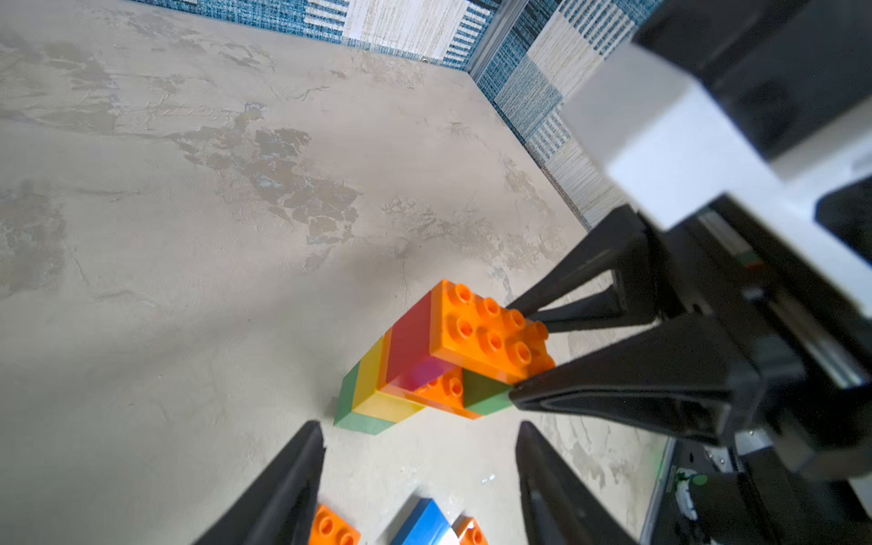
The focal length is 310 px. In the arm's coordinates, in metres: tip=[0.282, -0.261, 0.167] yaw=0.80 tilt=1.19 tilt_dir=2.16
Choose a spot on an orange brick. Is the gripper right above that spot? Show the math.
Orange brick: pixel (331, 527)
Where the gripper would land: (315, 480)
Gap right in the image ≈ 0.012 m
Gap up in the image ≈ -0.022 m
Image right, in the arm's axes = (cos(yaw), sin(yaw)) = (cos(0.80), sin(0.80)) = (0.697, 0.717)
Image up, in the arm's axes = (-sin(yaw), cos(yaw)) = (-0.717, 0.697)
Move = gap right · image right + gap up · image up = 0.012 · (0.697, 0.717) + (-0.022) · (-0.717, 0.697) = (0.024, -0.007) m
New position = tip + move = (0.282, -0.261) + (0.024, -0.007) = (0.306, -0.268) m
Length of the move = √(0.024² + (-0.007)²) = 0.025 m
Lined up (within 0.02 m)? 0.025 ≥ 0.02, so no
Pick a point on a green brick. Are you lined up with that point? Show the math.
Green brick: pixel (486, 392)
Where the gripper would land: (315, 480)
Gap right in the image ≈ 0.051 m
Gap up in the image ≈ 0.027 m
Image right, in the arm's axes = (cos(yaw), sin(yaw)) = (cos(0.80), sin(0.80)) = (0.697, 0.717)
Image up, in the arm's axes = (-sin(yaw), cos(yaw)) = (-0.717, 0.697)
Move = gap right · image right + gap up · image up = 0.051 · (0.697, 0.717) + 0.027 · (-0.717, 0.697) = (0.016, 0.055) m
New position = tip + move = (0.282, -0.261) + (0.016, 0.055) = (0.298, -0.206) m
Length of the move = √(0.016² + 0.055²) = 0.057 m
Lined up (within 0.02 m)? 0.057 ≥ 0.02, so no
